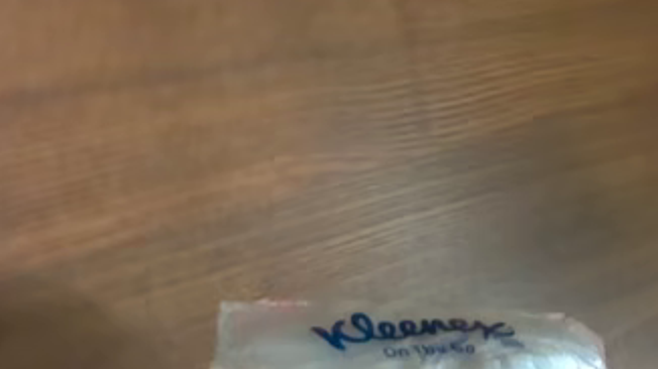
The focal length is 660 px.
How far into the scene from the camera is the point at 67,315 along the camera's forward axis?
0.234m

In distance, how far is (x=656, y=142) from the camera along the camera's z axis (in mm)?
356

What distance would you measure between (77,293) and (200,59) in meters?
0.096

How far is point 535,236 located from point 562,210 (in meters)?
0.022

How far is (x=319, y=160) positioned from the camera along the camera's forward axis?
27.5 cm

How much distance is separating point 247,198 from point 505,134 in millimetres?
132

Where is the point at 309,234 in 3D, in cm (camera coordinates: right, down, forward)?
(-0.7, 2.1, 27.0)

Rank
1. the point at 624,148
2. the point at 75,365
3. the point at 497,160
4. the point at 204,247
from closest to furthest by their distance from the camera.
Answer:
the point at 75,365
the point at 204,247
the point at 497,160
the point at 624,148

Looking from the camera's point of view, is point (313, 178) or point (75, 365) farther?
point (313, 178)

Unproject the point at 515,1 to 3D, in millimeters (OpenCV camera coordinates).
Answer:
(93, -91, 323)

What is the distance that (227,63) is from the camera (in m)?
0.263

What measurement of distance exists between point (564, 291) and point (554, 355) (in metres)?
0.269

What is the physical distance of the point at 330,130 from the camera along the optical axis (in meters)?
0.278

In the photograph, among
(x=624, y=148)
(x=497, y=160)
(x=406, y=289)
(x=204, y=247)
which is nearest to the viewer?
(x=204, y=247)

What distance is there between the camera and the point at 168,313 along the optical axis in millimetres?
246

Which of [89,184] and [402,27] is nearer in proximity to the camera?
[89,184]

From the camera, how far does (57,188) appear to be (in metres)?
0.237

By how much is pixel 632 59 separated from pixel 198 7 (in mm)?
237

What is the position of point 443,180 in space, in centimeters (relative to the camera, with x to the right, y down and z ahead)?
(5.3, -0.2, 29.8)

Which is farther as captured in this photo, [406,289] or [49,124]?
[406,289]

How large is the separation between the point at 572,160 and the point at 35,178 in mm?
244

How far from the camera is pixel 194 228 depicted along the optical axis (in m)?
0.253

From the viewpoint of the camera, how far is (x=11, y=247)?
230 mm
